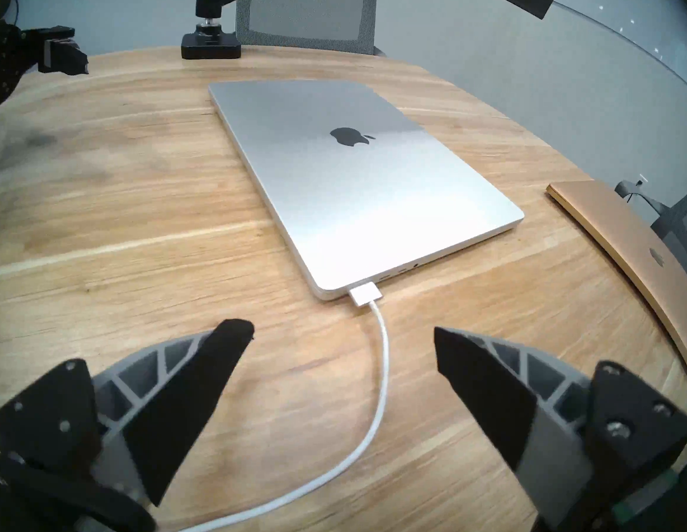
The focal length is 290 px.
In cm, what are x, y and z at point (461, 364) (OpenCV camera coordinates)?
(3.9, 3.3, 9.4)

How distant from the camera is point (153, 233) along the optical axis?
0.180m

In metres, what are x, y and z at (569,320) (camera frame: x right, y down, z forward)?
(0.181, 0.045, 0.209)

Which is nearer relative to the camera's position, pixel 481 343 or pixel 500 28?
pixel 481 343

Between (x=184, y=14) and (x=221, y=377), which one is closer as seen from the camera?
(x=221, y=377)

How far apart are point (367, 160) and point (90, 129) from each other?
28.4 centimetres

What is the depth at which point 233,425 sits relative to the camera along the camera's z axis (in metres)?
0.126

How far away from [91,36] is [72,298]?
5.792 feet

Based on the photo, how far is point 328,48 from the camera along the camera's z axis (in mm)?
893

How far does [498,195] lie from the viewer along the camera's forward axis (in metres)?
0.268

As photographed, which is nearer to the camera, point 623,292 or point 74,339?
point 74,339

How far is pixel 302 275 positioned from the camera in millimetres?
185

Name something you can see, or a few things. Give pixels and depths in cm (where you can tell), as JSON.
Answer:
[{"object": "charging cable", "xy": [384, 374]}, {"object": "port", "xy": [362, 287], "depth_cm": 17.5}]

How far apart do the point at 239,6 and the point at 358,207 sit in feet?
3.026

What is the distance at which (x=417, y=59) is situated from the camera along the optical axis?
1.839 meters

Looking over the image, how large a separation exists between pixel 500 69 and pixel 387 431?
2.644 m

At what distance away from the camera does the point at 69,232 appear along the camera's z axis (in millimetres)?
165

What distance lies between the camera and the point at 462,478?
129mm
